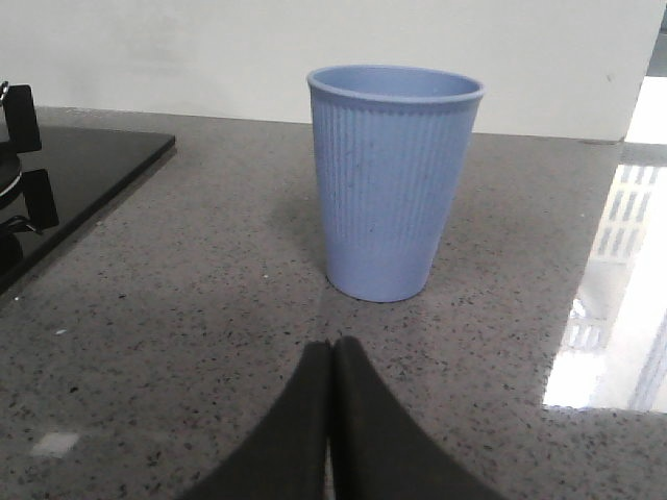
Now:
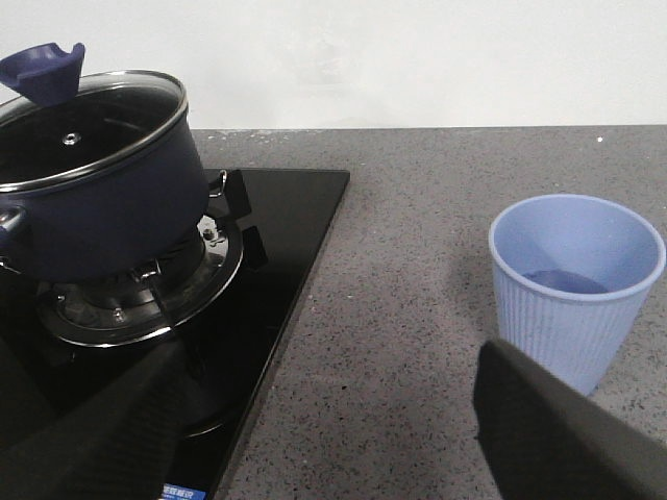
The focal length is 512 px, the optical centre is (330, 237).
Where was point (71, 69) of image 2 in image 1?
out of view
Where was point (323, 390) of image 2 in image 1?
[92, 299]
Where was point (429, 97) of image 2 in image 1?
[269, 86]
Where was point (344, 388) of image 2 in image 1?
[122, 296]
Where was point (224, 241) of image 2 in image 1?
out of view
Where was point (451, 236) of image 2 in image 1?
[281, 186]
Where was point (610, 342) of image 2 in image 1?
[434, 189]
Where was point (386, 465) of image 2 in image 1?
[162, 363]
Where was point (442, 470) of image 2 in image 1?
[239, 363]
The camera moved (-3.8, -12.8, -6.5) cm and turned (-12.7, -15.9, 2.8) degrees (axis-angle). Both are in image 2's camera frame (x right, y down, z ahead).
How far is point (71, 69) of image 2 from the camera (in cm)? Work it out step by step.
In image 1: out of view, so can't triangulate
Depth ≈ 33.8 cm
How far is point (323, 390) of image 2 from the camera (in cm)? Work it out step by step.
In image 1: (92, 299)
Lens distortion: small
Corrected for the turn = (92, 299) rotated by (12.7, 15.9, -2.8) degrees = (250, 191)
Parallax in y = 191 − 390 = -199 px
Pixels from centre = 191 − 237 = -46 px
Depth = (focal length × move down − pixels from centre × move ahead) / parallax = (512 × (-12.8) − (-46) × (-6.5)) / (-199) = (-6553.6 − 299) / (-199) = -6852.6 / (-199) = 34.4 cm
